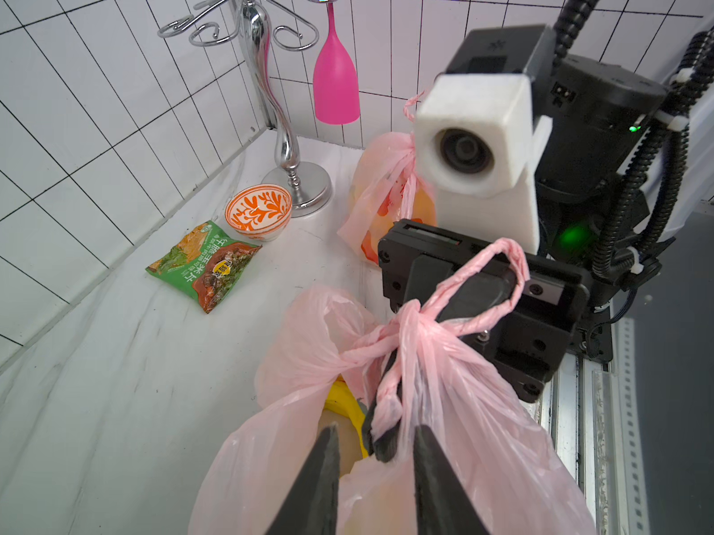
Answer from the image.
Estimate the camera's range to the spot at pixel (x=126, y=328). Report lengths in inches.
18.1 in
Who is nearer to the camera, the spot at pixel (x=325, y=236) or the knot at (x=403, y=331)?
the knot at (x=403, y=331)
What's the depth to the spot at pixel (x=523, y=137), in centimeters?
9.3 cm
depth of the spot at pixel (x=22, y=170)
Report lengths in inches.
17.6 in
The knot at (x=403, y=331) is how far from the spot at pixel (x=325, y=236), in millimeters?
451 mm
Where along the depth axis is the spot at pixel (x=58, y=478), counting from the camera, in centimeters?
35.1 cm
